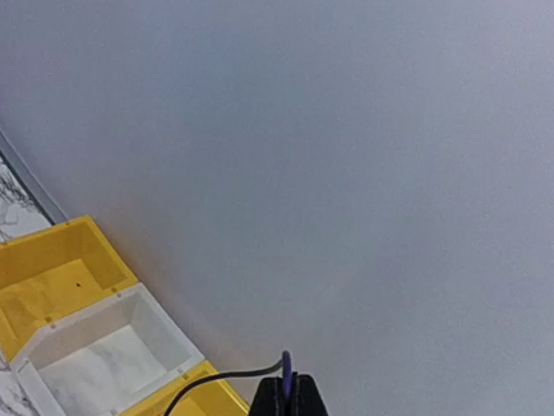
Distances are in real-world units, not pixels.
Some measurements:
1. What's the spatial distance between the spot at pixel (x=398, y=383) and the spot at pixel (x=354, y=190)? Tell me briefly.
Roughly 7.8 inches.
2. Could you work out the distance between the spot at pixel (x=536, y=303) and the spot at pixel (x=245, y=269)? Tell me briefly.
approx 10.8 inches
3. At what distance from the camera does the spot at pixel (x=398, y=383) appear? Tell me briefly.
About 15.5 inches.
